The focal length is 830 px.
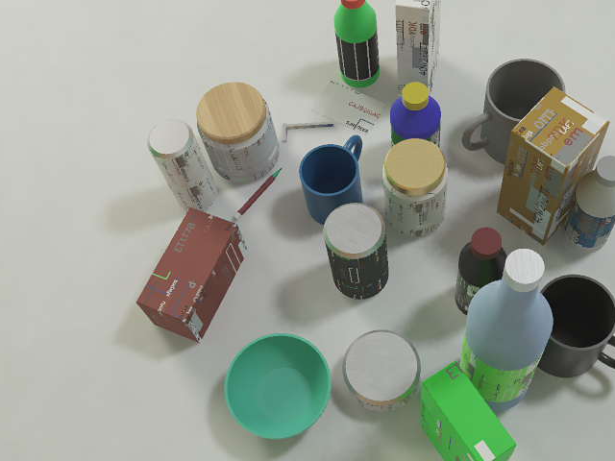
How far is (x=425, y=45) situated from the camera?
961 millimetres

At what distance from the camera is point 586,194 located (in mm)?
867

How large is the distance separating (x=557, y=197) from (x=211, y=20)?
1.883ft

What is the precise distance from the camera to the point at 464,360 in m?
0.821

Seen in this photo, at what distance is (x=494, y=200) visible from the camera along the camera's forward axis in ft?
3.293

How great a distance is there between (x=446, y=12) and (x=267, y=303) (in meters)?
0.483

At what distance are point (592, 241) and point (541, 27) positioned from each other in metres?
0.340

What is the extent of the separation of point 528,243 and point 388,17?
1.269ft

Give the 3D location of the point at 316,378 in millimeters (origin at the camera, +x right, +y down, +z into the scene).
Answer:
(10, 164, 916)

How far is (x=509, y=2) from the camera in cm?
113.7

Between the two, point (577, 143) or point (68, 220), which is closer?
point (577, 143)

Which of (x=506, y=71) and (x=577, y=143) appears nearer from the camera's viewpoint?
(x=577, y=143)

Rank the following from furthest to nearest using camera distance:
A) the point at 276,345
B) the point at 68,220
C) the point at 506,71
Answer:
the point at 68,220
the point at 506,71
the point at 276,345

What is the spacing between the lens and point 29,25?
3.995ft

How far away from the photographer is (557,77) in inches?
37.68

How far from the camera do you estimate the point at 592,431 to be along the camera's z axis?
86.8 centimetres

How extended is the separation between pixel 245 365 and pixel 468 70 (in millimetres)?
490

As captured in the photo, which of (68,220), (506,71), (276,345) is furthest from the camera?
(68,220)

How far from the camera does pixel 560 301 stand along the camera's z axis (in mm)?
908

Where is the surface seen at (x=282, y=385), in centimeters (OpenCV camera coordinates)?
(-2.7, 17.3, 92.7)

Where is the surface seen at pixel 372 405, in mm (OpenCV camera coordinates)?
(69, 187, 882)

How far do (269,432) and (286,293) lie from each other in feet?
0.558
